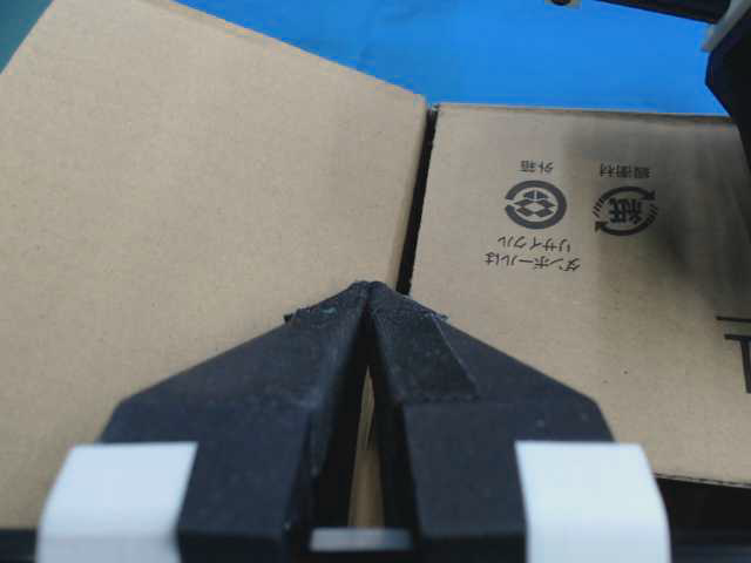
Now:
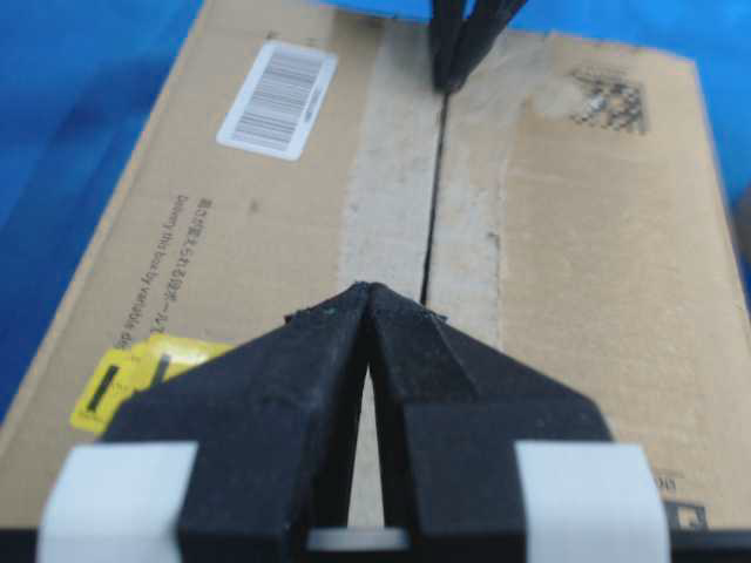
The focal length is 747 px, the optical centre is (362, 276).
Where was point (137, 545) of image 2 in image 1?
on the gripper
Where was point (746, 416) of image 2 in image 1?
out of view
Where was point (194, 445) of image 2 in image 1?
on the gripper
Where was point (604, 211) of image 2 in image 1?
out of view
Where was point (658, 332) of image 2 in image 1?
out of view
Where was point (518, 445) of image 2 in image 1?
on the gripper
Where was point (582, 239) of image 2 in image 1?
out of view
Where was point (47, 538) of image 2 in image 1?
on the gripper
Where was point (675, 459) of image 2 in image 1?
out of view
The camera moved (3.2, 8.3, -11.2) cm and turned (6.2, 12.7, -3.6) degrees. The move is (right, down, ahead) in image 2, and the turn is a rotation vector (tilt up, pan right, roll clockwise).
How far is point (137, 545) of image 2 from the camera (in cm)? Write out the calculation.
Match in image 1: it moves with the camera, so can't triangulate
Depth by eye: about 6.3 cm
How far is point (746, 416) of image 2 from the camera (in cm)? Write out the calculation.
Match in image 1: out of view, so can't triangulate
Depth by eye: about 23.1 cm
